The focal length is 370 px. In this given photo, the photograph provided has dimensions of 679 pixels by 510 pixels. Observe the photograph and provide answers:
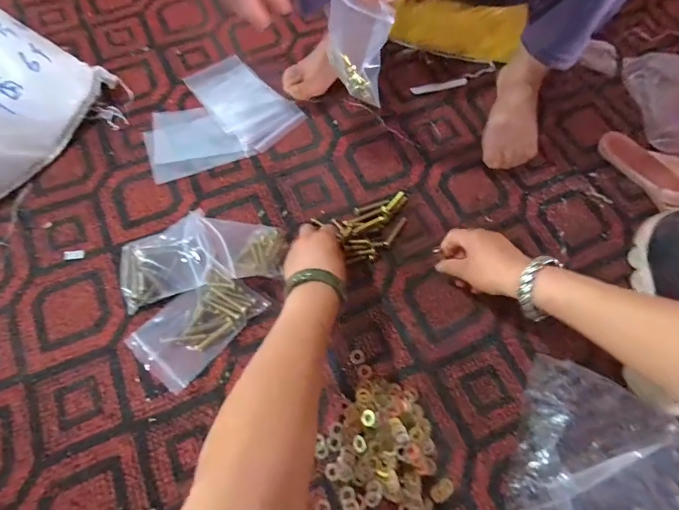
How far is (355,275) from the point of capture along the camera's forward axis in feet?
1.620

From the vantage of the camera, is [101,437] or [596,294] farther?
[101,437]

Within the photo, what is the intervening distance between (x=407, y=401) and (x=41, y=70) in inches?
27.02

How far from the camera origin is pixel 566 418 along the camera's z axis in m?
0.404

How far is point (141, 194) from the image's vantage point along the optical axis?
1.765ft

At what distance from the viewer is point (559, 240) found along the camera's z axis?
1.711 ft

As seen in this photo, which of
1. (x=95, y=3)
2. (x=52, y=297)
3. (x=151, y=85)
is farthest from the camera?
(x=95, y=3)

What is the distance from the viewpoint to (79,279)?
48.9 centimetres

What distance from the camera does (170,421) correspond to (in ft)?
1.386

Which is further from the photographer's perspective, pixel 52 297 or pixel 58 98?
pixel 58 98

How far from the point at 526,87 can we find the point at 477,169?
13.1 centimetres

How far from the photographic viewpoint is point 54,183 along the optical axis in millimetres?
538

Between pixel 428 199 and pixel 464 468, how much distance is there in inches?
13.60

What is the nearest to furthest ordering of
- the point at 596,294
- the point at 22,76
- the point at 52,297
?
the point at 596,294, the point at 52,297, the point at 22,76

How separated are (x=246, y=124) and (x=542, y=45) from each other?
421mm

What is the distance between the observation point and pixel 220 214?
0.525 meters

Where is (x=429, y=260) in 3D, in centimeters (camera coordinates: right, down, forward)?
(12.3, 0.8, 50.8)

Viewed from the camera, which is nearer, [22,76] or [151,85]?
[22,76]

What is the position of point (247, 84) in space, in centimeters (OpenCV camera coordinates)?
(-15.2, -28.3, 61.7)

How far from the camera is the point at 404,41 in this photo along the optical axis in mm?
641

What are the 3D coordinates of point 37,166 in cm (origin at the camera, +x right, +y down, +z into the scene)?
(-43.4, -12.7, 53.4)

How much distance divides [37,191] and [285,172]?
357 millimetres

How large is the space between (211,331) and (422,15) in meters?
0.591
